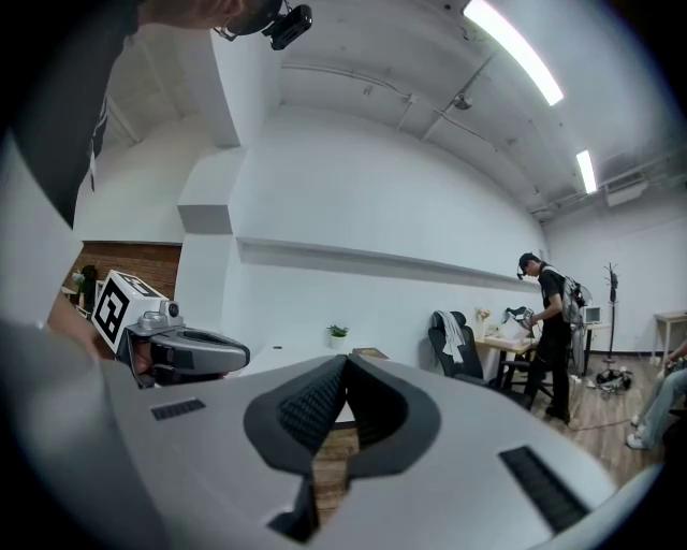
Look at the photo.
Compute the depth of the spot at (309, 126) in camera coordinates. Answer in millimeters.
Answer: 1250 millimeters
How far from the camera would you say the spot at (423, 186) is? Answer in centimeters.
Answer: 144.2 centimeters
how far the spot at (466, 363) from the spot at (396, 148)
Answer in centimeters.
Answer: 219.1 centimeters
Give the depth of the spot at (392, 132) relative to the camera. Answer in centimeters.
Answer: 149.2 centimeters
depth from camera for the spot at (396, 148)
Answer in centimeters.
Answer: 145.1 centimeters
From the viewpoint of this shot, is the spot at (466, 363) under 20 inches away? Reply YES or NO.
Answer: NO
